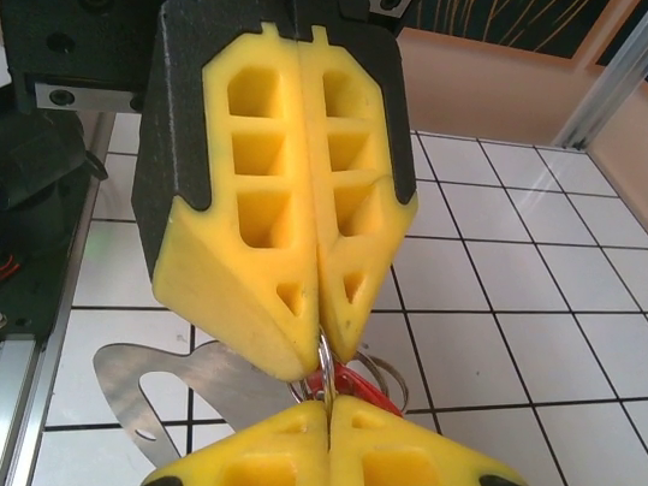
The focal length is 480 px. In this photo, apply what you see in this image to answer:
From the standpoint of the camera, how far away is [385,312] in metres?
0.460

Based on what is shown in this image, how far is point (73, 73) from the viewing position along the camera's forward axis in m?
0.110

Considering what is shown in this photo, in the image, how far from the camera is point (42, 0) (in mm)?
94

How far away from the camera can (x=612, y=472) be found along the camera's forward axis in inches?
15.90

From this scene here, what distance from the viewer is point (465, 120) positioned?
2.517 feet

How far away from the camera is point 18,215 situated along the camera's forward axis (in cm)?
35.2

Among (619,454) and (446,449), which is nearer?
(446,449)

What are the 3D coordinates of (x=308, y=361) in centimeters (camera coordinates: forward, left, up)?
(8.8, 0.3, -2.2)

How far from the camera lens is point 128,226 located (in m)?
0.453

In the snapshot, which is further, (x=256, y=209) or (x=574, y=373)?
(x=574, y=373)

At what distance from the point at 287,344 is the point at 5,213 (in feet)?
1.147

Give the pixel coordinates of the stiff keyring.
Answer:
(322, 351)

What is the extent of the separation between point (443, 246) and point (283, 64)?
47.4 cm

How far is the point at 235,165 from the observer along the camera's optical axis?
90mm

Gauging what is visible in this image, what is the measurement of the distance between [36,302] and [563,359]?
485 millimetres

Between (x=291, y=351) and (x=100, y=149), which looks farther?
(x=100, y=149)

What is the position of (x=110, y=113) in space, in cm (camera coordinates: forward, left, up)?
(55.6, 25.2, 15.2)

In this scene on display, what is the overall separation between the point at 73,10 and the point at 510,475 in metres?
0.115
